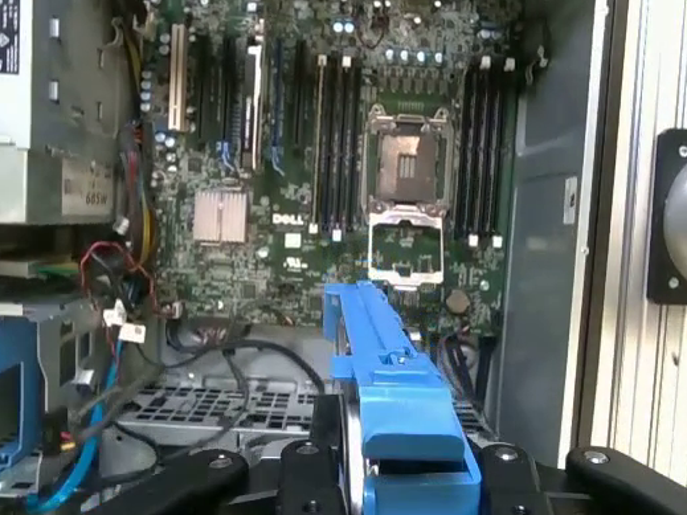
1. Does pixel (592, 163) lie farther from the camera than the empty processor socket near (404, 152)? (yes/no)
No
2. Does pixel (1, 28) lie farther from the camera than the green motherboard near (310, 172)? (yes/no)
No
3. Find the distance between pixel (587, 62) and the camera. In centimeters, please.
Approx. 32.6 centimeters
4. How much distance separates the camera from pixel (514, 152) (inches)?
Approx. 18.3 inches
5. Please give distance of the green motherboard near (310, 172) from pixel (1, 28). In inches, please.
Approx. 9.4 inches
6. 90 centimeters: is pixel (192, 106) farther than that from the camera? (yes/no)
No
